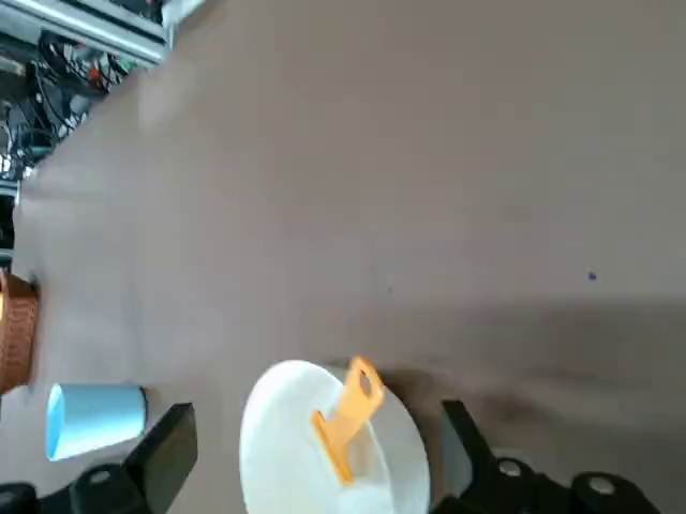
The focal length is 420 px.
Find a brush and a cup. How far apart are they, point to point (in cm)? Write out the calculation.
Brush: at (349, 416), depth ≈ 20.2 cm
Cup: at (93, 418), depth ≈ 42.6 cm
Gap in the image plane ≈ 27.7 cm
Depth gap = 42.6 − 20.2 = 22.4 cm
Straight-line distance = √(gap in the image plane² + depth gap²) = √(27.7² + 22.4²) = 35.6 cm
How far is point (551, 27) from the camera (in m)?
0.18
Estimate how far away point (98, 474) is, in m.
0.10
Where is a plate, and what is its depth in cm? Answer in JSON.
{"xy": [288, 428], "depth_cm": 24.5}
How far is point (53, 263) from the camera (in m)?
0.88
